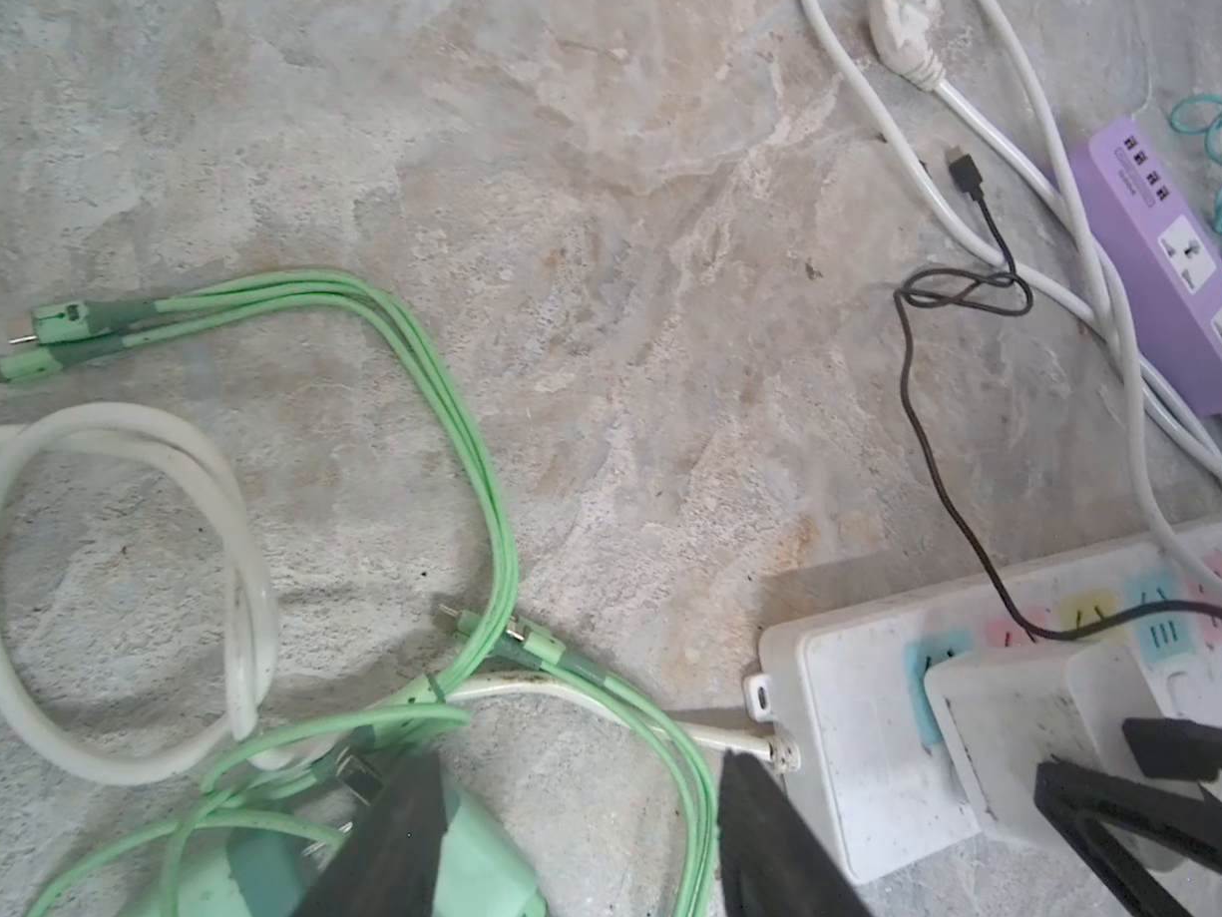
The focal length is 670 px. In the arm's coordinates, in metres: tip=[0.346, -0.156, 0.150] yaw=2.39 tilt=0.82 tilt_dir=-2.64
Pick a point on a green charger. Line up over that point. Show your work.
Green charger: at (485, 867)
Where the gripper would land: (450, 703)
Offset right in the image ≈ 0.009 m
Offset up in the image ≈ -0.037 m
Image right, in the arm's axes = (cos(yaw), sin(yaw)) = (cos(2.39), sin(2.39)) = (-0.731, 0.683)
Image up, in the arm's axes = (-sin(yaw), cos(yaw)) = (-0.683, -0.731)
Move = offset right × image right + offset up × image up = 0.009 × (-0.731, 0.683) + (-0.037) × (-0.683, -0.731) = (0.019, 0.033) m
New position = tip + move = (0.346, -0.156) + (0.019, 0.033) = (0.365, -0.123) m
Length of the move = √(0.019² + 0.033²) = 0.038 m
Lined up before the move (within 0.02 m)? 0.038 ≥ 0.02, so no
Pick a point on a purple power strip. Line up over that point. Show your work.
Purple power strip: at (1180, 255)
Where the gripper would land: (450, 703)
Offset right in the image ≈ 0.380 m
Offset up in the image ≈ 0.197 m
Image right, in the arm's axes = (cos(yaw), sin(yaw)) = (cos(2.39), sin(2.39)) = (-0.731, 0.683)
Image up, in the arm's axes = (-sin(yaw), cos(yaw)) = (-0.683, -0.731)
Move = offset right × image right + offset up × image up = 0.380 × (-0.731, 0.683) + 0.197 × (-0.683, -0.731) = (-0.412, 0.116) m
New position = tip + move = (0.346, -0.156) + (-0.412, 0.116) = (-0.066, -0.040) m
Length of the move = √((-0.412)² + 0.116²) = 0.428 m
Lined up before the move (within 0.02 m)? 0.428 ≥ 0.02, so no
